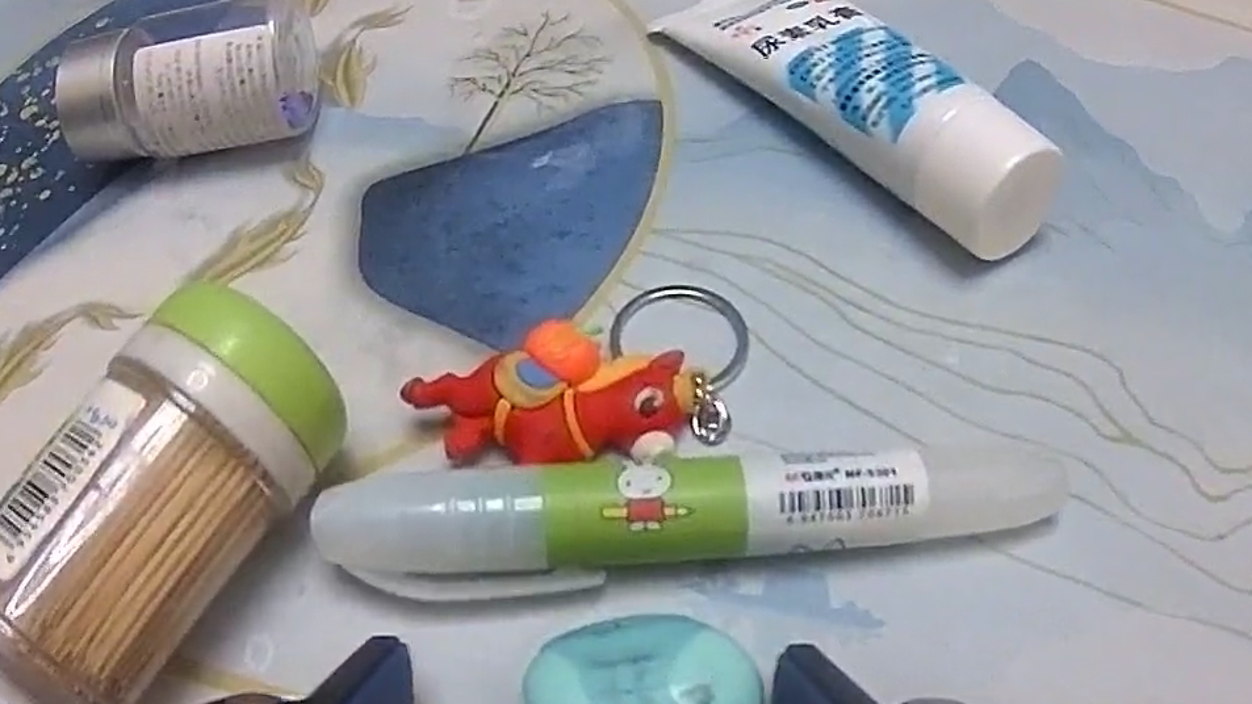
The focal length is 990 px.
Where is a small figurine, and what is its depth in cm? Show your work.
Location: (548, 399)
Edges: (407, 401), (699, 382)
Apparent size = √((699 - 407)² + (401 - 382)²) = 293 px
Physical size ≈ 6.0 cm
Depth = focal length · physical size / apparent size = 990 · 6.0 / 293 = 20.3 cm
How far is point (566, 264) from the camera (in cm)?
23.1
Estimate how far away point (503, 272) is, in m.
0.231
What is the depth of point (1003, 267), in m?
0.225
